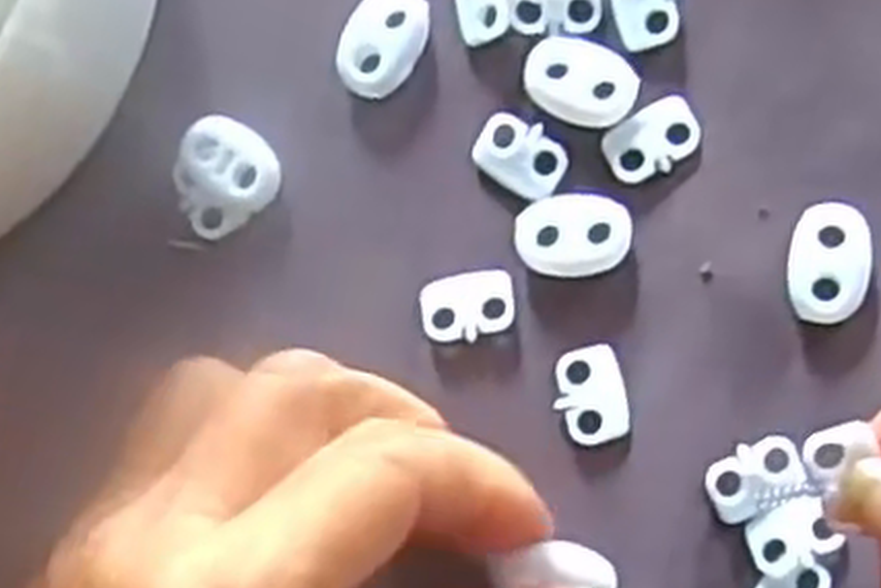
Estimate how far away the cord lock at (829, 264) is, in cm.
26.6
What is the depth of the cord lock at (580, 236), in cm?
27.3
